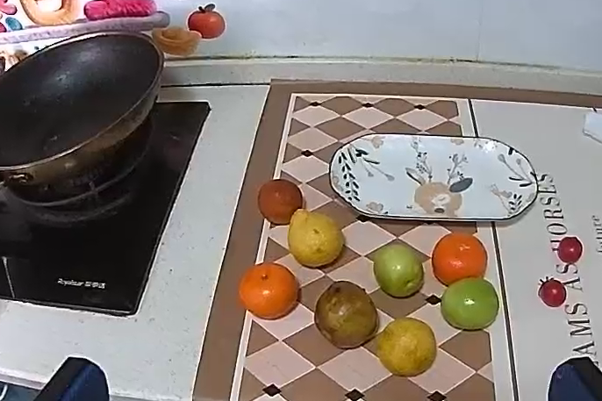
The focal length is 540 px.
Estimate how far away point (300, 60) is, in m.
0.857
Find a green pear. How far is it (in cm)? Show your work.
Location: (399, 268)
Opposite edges: (387, 245), (412, 295)
Size in the image = √((412 - 387)² + (295 - 245)²) = 56 px
Physical size ≈ 6.1 cm
Depth = focal length · physical size / size in the image = 540 · 6.1 / 56 = 58.8 cm
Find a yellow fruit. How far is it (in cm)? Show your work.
Location: (406, 346)
Opposite edges: (386, 368), (428, 325)
Size in the image = √((428 - 386)² + (368 - 325)²) = 60 px
Physical size ≈ 5.9 cm
Depth = focal length · physical size / size in the image = 540 · 5.9 / 60 = 53.1 cm
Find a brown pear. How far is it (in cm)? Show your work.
Location: (347, 312)
Opposite edges: (331, 285), (360, 345)
Size in the image = √((360 - 331)² + (345 - 285)²) = 67 px
Physical size ≈ 6.8 cm
Depth = focal length · physical size / size in the image = 540 · 6.8 / 67 = 54.8 cm
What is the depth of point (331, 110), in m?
0.829
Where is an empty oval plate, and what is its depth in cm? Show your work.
Location: (433, 179)
Opposite edges: (328, 173), (540, 180)
Size in the image = √((540 - 328)² + (180 - 173)²) = 212 px
Physical size ≈ 28.3 cm
Depth = focal length · physical size / size in the image = 540 · 28.3 / 212 = 72.1 cm
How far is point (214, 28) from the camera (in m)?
0.830
